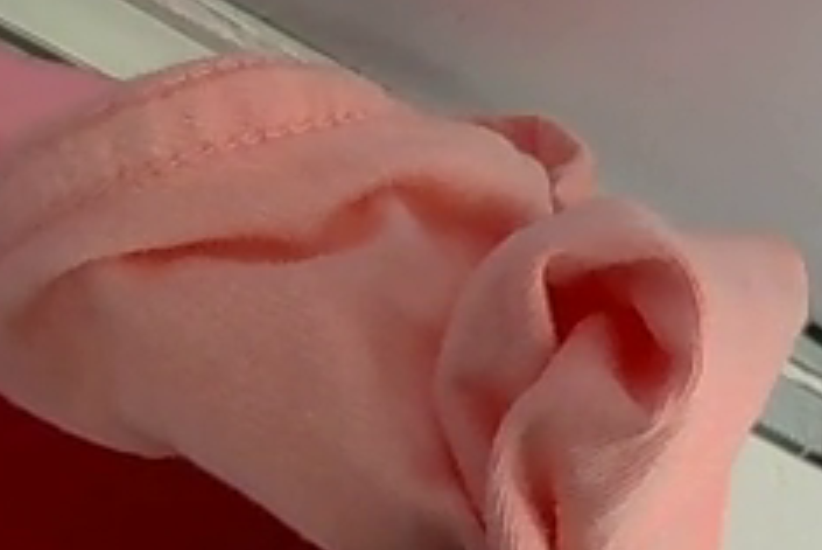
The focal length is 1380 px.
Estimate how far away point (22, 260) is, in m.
0.14
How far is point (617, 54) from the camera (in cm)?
33.5
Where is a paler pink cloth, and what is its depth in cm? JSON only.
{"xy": [390, 313], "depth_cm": 14.0}
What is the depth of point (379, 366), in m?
0.14
